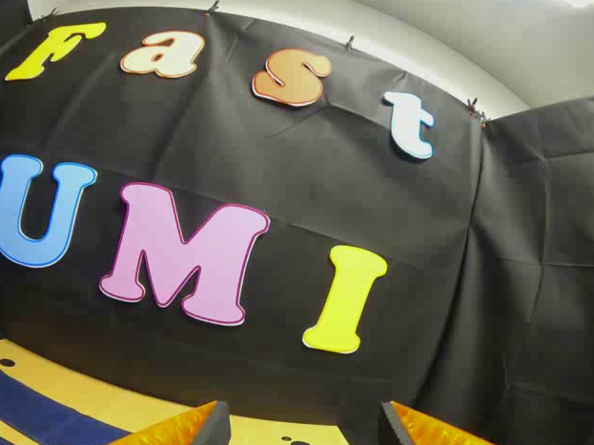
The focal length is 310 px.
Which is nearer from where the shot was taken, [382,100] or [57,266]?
[57,266]

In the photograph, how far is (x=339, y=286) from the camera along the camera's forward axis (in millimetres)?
706

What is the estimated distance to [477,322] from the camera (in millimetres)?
707

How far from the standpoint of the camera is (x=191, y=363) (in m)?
0.621

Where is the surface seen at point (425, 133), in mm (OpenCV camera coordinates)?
(390, -324, 853)

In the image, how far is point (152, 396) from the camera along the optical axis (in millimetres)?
606

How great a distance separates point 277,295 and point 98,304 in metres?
0.432

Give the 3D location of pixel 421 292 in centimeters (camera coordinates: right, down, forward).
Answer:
(34.2, 20.6, 76.1)

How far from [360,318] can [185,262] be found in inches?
17.71

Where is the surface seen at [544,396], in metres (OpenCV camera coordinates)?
(0.610, 0.443, 0.433)

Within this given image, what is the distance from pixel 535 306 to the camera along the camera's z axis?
581 mm

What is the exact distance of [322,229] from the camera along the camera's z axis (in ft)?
2.350

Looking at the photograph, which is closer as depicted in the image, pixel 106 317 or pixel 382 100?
pixel 106 317

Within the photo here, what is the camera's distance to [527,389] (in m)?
0.485

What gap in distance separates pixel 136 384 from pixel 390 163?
943 millimetres

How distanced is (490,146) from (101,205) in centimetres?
118.0

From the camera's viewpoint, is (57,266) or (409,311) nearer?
(57,266)

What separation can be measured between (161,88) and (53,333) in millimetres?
769

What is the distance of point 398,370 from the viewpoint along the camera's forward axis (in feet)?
2.380

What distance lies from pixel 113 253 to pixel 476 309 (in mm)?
961

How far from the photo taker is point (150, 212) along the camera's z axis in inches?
24.63
